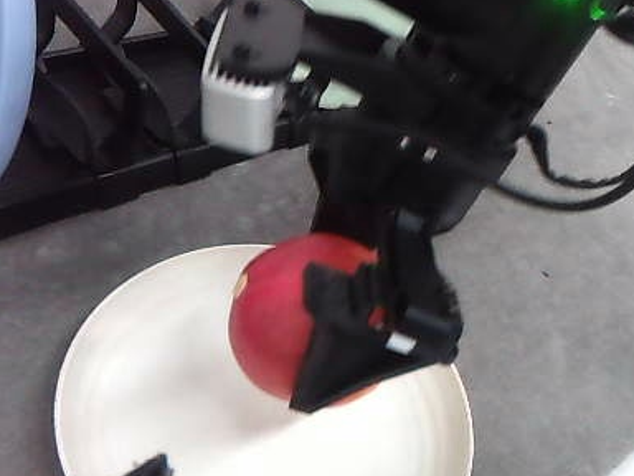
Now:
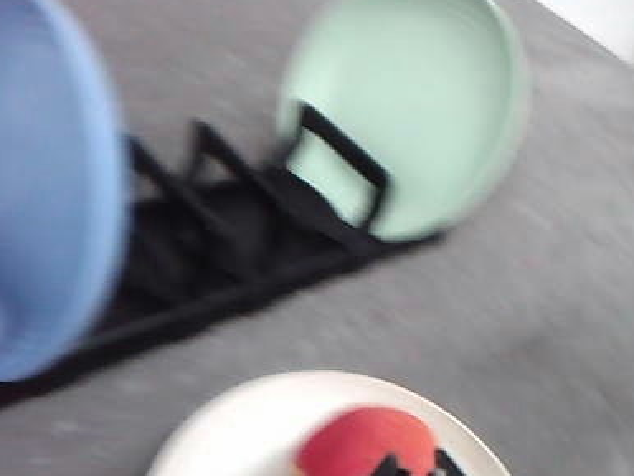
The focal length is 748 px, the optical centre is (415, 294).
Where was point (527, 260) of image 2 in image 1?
hidden
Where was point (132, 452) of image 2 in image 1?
[53, 321]
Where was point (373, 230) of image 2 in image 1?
[316, 99]
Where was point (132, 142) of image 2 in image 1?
out of view
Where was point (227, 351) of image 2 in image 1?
[156, 220]
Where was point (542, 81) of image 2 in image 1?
out of view
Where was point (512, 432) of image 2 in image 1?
hidden
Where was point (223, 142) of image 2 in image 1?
out of view
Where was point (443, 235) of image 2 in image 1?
hidden
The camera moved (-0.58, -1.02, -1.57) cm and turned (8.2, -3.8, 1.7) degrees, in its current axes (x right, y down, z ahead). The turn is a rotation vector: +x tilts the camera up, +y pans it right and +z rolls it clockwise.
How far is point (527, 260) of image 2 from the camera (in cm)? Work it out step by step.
In image 1: hidden, so can't triangulate
Depth ≈ 63.4 cm
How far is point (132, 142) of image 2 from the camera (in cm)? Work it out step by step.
In image 1: out of view, so can't triangulate
Depth ≈ 47.6 cm
